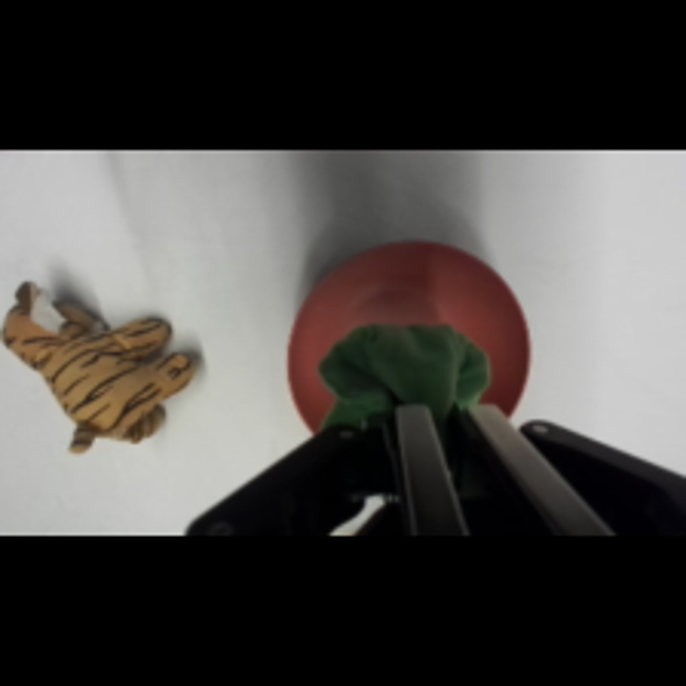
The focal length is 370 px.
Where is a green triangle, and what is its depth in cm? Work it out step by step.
Location: (402, 372)
Edges: (320, 376), (488, 376)
Size in the image = 488 - 320 = 168 px
Real size ≈ 6.8 cm
Depth = focal length * real size / size in the image = 370 * 6.8 / 168 = 15.0 cm
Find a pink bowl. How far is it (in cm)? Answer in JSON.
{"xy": [494, 326], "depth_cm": 28.7}
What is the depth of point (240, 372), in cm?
32.9
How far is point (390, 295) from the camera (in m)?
0.309
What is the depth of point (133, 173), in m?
0.290
